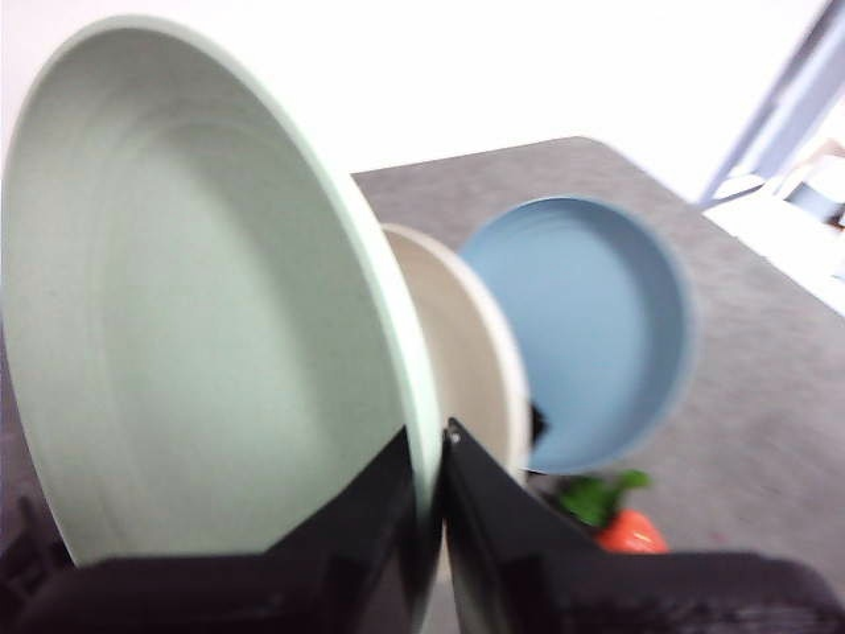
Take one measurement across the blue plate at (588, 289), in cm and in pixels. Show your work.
Actual size ≈ 18.9 cm
Opposite edges: (549, 198), (630, 448)
Size in the image = √((630 - 549)² + (448 - 198)²) = 263 px
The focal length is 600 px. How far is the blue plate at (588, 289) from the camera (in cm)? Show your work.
Depth = focal length · actual size / size in the image = 600 · 18.9 / 263 = 43.1 cm
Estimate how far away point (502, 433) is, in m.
0.282
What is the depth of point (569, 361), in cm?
44.7
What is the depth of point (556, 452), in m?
0.438
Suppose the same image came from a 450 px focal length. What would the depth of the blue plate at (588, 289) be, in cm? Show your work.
Depth = focal length · actual size / size in the image = 450 · 18.9 / 263 = 32.3 cm
